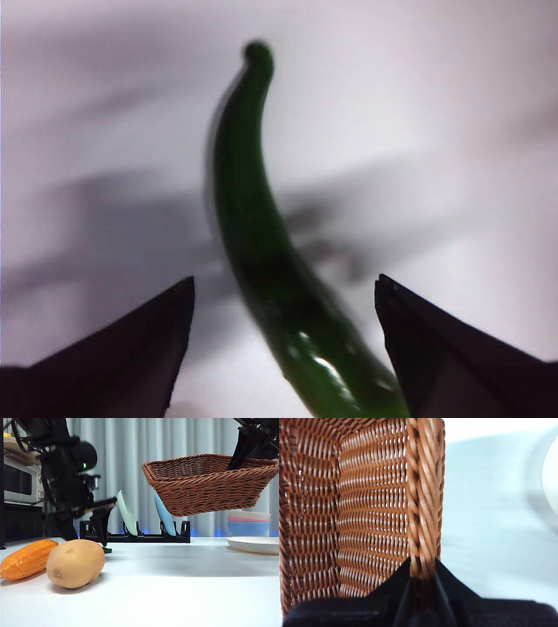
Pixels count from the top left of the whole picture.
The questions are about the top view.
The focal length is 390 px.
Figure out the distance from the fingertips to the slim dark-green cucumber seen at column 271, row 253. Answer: Right now, the slim dark-green cucumber seen at column 271, row 253 is 19 mm from the gripper tips.
